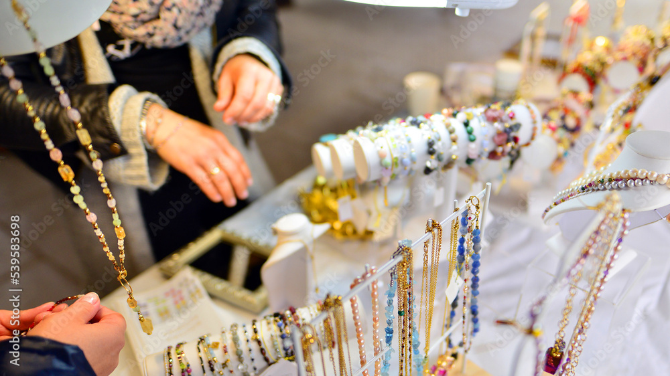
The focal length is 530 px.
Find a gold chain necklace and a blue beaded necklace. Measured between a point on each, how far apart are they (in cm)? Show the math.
Gold chain necklace: at (432, 278), depth: about 65.8 cm
Blue beaded necklace: at (474, 271), depth: about 70.0 cm
Difference in the image plane: about 6.3 cm
Depth difference = 70.0 - 65.8 = 4.2 cm
Straight-line distance = sqrt(difference in the image plane^2 + depth difference^2) = sqrt(6.3^2 + 4.2^2) = 7.6 cm
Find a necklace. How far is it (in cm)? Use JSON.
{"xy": [587, 251], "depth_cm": 57.1}
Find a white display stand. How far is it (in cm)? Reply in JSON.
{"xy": [377, 277], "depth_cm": 57.8}
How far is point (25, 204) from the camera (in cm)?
74.6
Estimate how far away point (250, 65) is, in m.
0.91
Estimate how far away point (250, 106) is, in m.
0.89
